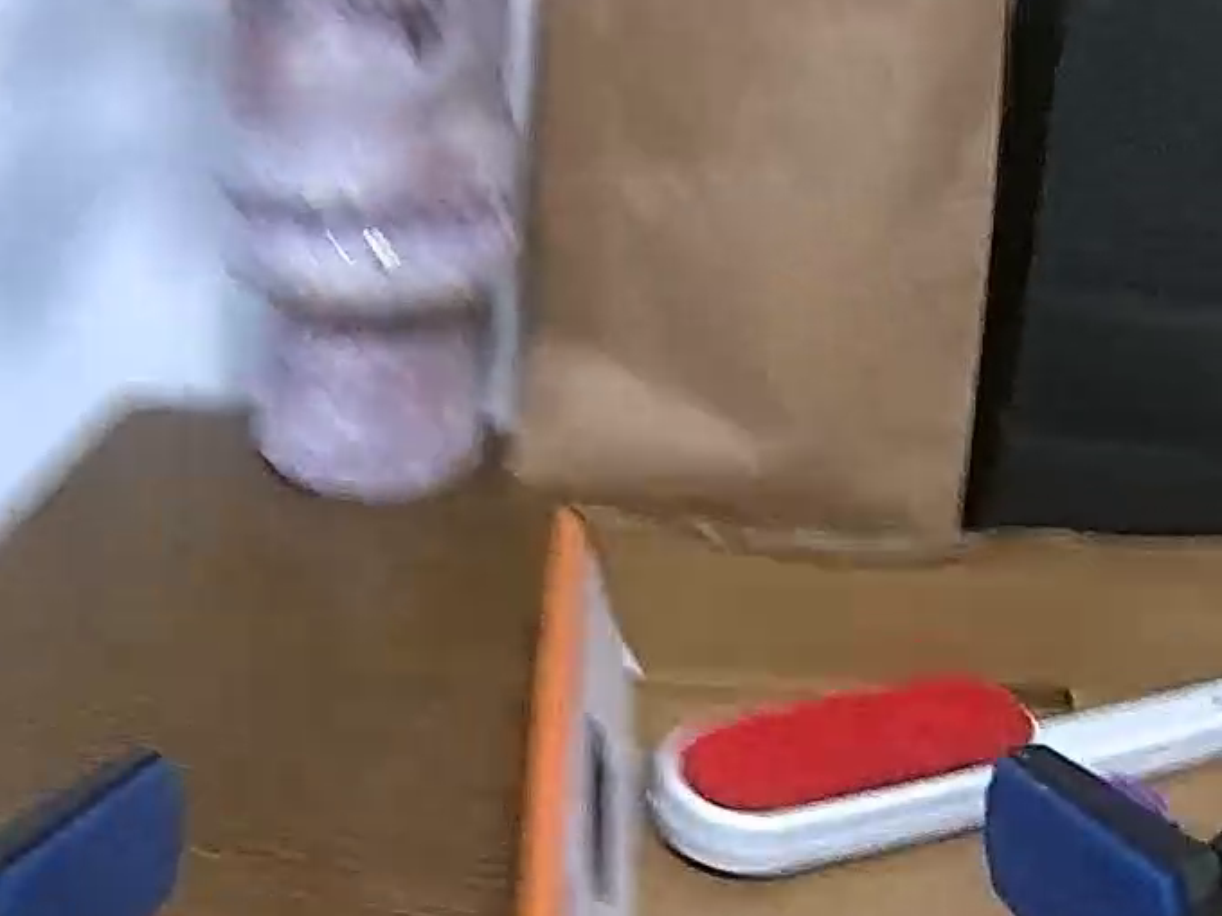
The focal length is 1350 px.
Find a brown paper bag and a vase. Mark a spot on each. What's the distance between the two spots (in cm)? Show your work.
Brown paper bag: at (758, 105), depth ≈ 56.6 cm
Vase: at (369, 177), depth ≈ 53.3 cm
Offset across the image ≈ 16.6 cm
Depth offset = 56.6 − 53.3 = 3.3 cm
Total distance = √(offset across the image² + depth offset²) = √(16.6² + 3.3²) = 16.9 cm
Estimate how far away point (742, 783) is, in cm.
39.0
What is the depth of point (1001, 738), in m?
0.415
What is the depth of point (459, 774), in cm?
43.4
